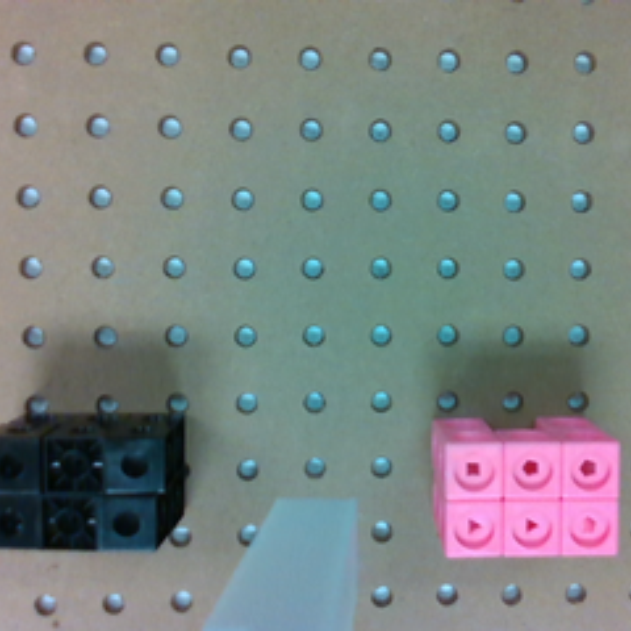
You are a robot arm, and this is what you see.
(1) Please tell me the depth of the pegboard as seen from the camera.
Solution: The camera is 29.9 cm from the pegboard.
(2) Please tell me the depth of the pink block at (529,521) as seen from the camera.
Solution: The camera is 27.4 cm from the pink block at (529,521).
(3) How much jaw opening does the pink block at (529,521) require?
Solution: 1.9 cm or so.
